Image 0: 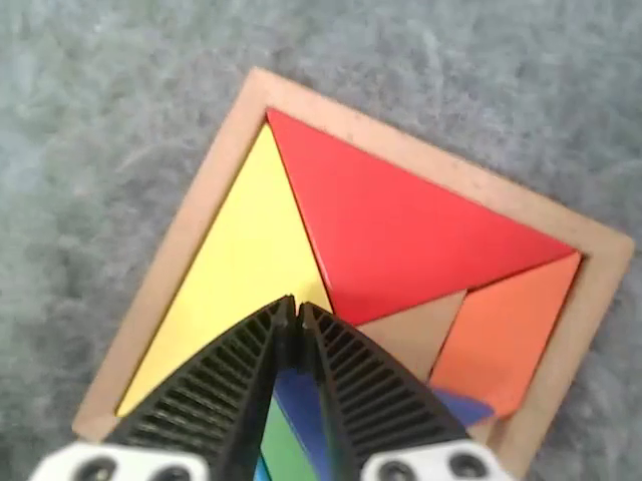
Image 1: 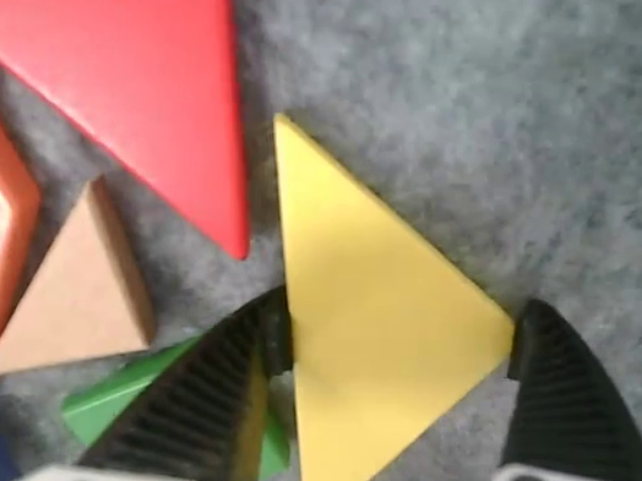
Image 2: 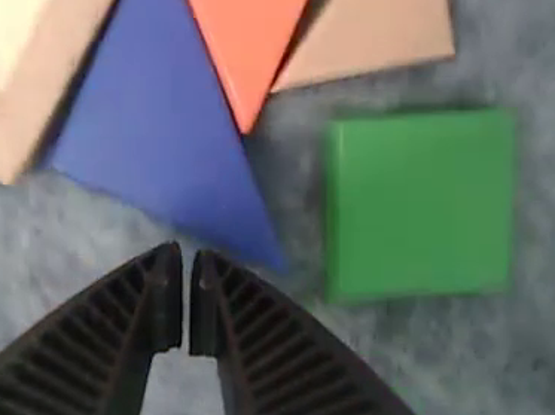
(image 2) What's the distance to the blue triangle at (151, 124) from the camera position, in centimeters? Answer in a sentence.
The camera is separated from the blue triangle at (151, 124) by 12.1 centimeters.
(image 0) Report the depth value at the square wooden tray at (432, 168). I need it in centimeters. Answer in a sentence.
Measured from the camera, the square wooden tray at (432, 168) is 13.2 centimeters away.
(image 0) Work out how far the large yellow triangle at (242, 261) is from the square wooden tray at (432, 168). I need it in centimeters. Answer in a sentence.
distance from the large yellow triangle at (242, 261) to the square wooden tray at (432, 168) is roughly 6.2 centimeters
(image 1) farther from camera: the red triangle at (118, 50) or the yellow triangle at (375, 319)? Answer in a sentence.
Of the pair the red triangle at (118, 50) and the yellow triangle at (375, 319), the one farther out is the yellow triangle.
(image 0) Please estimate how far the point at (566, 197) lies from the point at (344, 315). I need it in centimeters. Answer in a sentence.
The distance of the point at (566, 197) from the point at (344, 315) is about 7.5 centimeters.
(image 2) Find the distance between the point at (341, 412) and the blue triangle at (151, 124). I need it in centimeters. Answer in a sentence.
The real-world distance between the point at (341, 412) and the blue triangle at (151, 124) is approximately 6.0 centimeters.
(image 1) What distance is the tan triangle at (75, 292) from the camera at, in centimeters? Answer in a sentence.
Along the camera's viewing axis, the tan triangle at (75, 292) is 10.8 centimeters out.
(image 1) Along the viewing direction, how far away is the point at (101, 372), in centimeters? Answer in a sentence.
In camera coordinates, the point at (101, 372) has a depth of 12.7 centimeters.
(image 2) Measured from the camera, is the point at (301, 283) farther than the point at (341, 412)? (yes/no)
Yes
